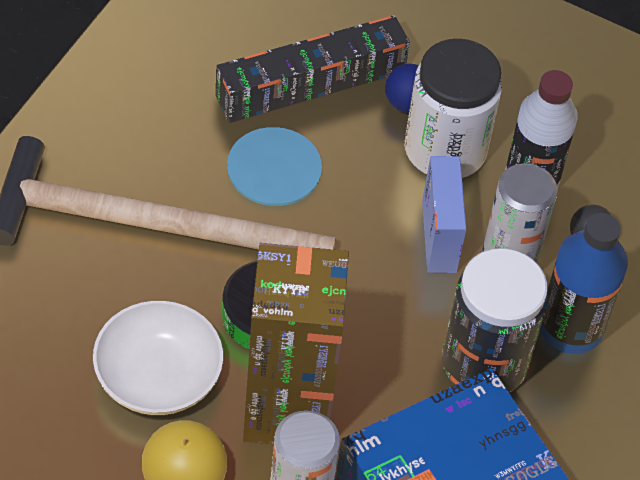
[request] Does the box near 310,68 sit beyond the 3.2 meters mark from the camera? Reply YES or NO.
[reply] NO
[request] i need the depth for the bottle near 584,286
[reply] 1.75 meters
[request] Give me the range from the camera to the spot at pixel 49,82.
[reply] 1.98 meters
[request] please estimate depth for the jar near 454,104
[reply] 1.84 meters
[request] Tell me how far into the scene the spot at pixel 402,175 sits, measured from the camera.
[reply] 1.94 meters
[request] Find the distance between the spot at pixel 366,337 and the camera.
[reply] 1.83 meters
